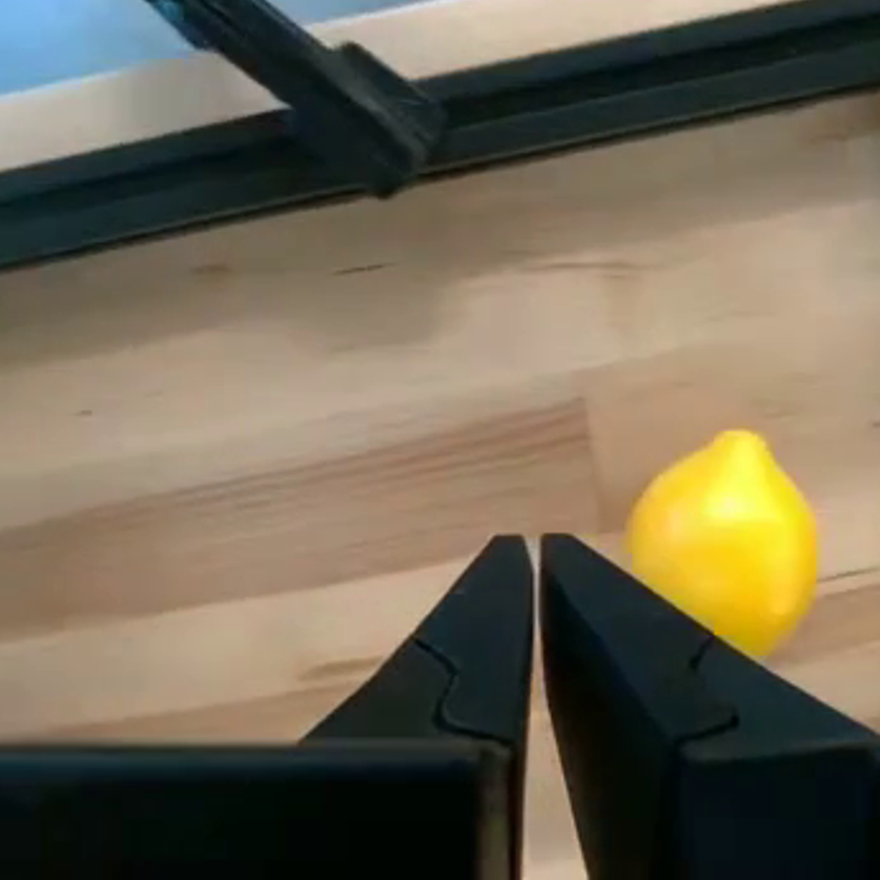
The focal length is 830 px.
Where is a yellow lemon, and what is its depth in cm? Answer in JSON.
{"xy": [723, 531], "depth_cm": 17.9}
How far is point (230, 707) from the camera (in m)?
0.221
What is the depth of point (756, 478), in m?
0.180
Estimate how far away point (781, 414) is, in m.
0.209
